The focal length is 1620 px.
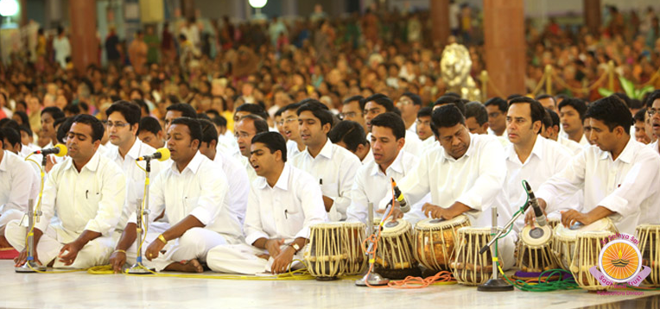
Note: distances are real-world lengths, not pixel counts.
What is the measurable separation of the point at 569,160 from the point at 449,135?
1.35 meters

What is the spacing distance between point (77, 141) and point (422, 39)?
2958cm

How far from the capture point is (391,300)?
1010cm

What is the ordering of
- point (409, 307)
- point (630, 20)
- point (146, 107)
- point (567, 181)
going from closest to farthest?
1. point (409, 307)
2. point (567, 181)
3. point (146, 107)
4. point (630, 20)

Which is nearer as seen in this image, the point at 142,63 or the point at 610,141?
the point at 610,141

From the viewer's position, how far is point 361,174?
43.2 ft

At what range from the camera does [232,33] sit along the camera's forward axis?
42588 mm

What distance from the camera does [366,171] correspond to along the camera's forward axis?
13171mm

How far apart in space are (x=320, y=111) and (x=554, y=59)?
1758cm

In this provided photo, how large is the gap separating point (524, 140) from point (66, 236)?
3.92 metres

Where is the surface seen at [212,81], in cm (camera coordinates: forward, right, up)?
(3044, -220, 137)

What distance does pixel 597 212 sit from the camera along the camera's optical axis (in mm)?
10615

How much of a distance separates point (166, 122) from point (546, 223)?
6443 millimetres

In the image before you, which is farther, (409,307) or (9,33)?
(9,33)

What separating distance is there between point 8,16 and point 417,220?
3434 centimetres

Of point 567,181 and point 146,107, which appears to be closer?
point 567,181

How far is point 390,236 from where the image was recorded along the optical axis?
11.3 m

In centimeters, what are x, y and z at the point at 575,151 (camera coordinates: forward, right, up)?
(1445, 219, 3)

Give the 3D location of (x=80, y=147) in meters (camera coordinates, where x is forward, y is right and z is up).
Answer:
(13.15, -2.02, 0.06)

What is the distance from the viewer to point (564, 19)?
158 ft

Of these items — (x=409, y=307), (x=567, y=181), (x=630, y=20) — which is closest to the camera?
(x=409, y=307)

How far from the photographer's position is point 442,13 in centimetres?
4100

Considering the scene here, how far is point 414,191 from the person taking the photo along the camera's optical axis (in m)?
12.2
